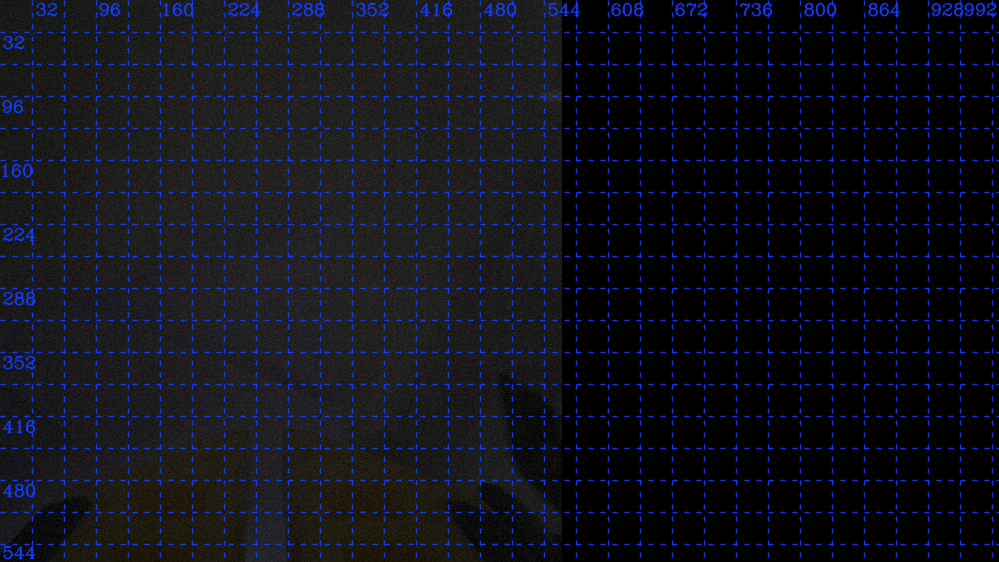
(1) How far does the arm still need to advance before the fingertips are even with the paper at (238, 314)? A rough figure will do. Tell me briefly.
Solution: Around 26 mm to go.
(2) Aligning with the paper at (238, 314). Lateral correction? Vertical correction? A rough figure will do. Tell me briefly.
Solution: That's 7 mm to the left and 9 mm up.
